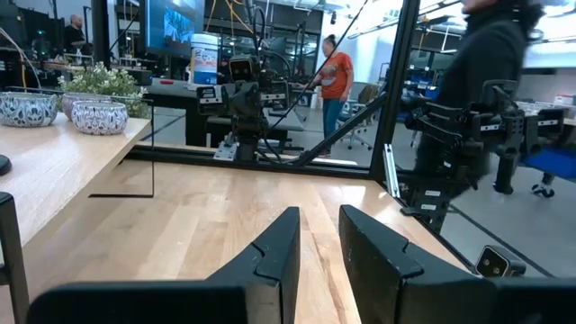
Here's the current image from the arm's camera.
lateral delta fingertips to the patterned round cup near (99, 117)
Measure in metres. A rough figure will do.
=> Estimate: 0.25 metres to the left.
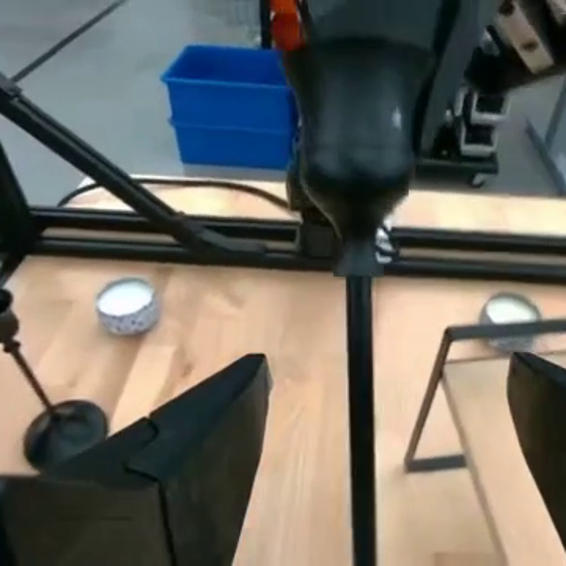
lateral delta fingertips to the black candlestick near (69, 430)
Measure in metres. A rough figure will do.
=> Estimate: 0.24 metres to the left.
